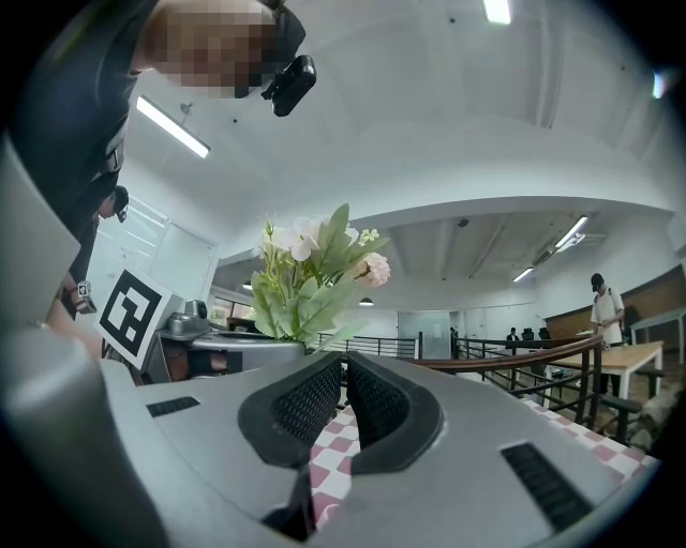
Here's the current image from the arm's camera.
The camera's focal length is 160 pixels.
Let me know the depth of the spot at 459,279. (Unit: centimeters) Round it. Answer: The camera is 609 cm from the spot at 459,279.
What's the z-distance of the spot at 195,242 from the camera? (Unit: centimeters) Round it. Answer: It's 262 cm away.
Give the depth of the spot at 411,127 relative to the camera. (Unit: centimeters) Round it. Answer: 196 cm from the camera.
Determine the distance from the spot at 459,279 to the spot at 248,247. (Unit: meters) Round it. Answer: Straight line: 7.49 m.
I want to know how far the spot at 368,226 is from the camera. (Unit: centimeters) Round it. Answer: 181 cm or so.
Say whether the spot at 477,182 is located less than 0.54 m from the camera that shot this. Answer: no
